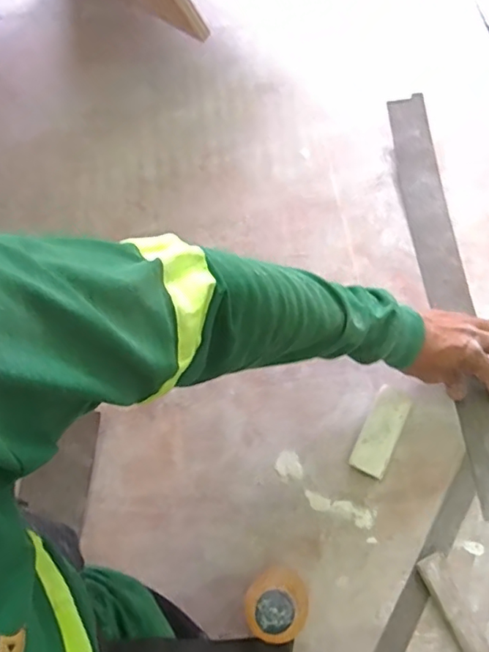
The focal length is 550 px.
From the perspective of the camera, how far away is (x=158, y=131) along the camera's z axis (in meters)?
0.837

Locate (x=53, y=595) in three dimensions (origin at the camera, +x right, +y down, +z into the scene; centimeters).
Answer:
(-11.6, 16.8, 34.8)

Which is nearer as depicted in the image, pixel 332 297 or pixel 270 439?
pixel 332 297

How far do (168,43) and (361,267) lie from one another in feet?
1.551

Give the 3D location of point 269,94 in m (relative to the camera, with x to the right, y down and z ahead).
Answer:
(0.043, -0.348, 0.847)

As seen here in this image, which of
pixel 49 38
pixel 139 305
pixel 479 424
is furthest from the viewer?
pixel 49 38

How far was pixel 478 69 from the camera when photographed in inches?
32.04

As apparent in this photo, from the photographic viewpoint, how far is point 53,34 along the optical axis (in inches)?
37.44

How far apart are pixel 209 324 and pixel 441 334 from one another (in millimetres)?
279

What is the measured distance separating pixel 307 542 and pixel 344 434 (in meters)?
0.126

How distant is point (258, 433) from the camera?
64.6cm

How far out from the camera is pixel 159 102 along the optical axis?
33.25 inches

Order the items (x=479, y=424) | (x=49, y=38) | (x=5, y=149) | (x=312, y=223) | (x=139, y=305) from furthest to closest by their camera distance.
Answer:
(x=49, y=38)
(x=5, y=149)
(x=312, y=223)
(x=479, y=424)
(x=139, y=305)

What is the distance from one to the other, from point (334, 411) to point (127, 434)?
0.245 metres

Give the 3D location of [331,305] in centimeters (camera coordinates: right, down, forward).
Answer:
(8.3, -1.8, 50.2)

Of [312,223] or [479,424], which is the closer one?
[479,424]

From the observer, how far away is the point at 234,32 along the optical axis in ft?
2.912

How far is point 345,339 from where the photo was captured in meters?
0.512

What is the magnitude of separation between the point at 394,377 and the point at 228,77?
519mm

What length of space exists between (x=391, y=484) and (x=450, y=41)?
26.27 inches

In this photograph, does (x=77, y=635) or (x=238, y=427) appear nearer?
(x=77, y=635)

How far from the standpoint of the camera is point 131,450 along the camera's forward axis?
649mm

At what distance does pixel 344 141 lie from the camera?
79.5cm
